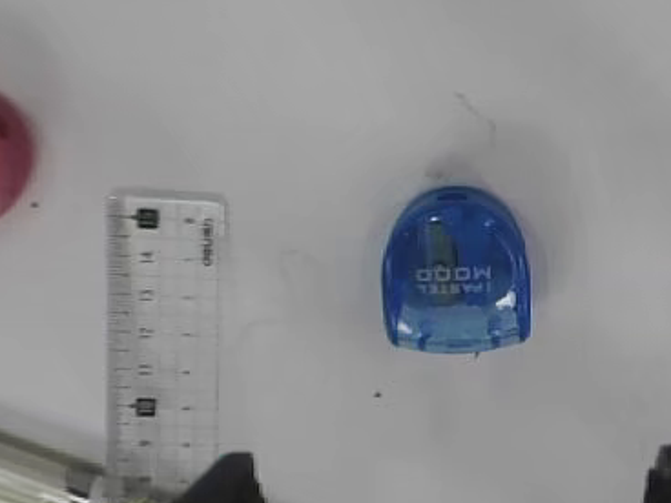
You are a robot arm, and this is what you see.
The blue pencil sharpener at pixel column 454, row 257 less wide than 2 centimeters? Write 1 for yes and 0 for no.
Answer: 0
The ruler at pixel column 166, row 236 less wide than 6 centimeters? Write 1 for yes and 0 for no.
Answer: 1
